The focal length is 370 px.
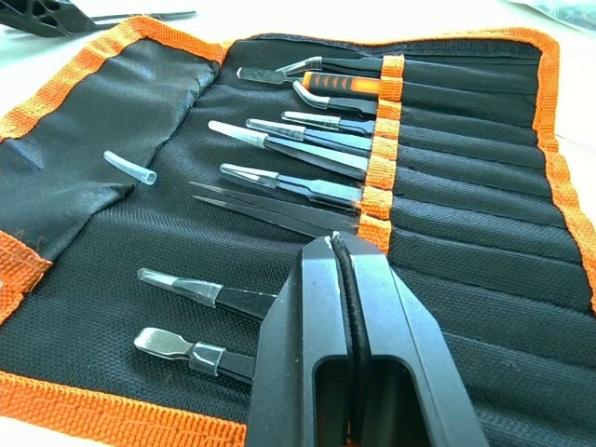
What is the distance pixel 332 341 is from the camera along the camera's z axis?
59 millimetres

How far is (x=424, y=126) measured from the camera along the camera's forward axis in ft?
0.515

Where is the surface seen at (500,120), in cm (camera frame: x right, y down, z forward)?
(9.1, -4.5, 16.1)

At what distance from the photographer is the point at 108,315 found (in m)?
0.105

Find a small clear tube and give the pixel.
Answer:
(128, 166)

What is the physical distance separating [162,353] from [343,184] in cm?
8.2

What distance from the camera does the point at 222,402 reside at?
0.089 m

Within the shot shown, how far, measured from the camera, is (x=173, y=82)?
17.9cm

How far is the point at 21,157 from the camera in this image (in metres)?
0.139

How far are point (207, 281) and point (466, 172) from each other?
10.3 centimetres

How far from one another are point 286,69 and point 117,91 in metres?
0.080

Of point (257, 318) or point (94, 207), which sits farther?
point (94, 207)

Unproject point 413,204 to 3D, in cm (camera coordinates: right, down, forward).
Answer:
(4.0, -0.6, 12.6)

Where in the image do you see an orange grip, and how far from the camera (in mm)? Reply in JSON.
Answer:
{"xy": [344, 86], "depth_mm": 161}

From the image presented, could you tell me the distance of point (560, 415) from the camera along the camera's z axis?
85 millimetres

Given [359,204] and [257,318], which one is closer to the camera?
[257,318]

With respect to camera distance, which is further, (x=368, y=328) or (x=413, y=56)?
(x=413, y=56)

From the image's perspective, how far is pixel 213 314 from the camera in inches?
4.11

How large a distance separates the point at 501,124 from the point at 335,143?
7.7cm
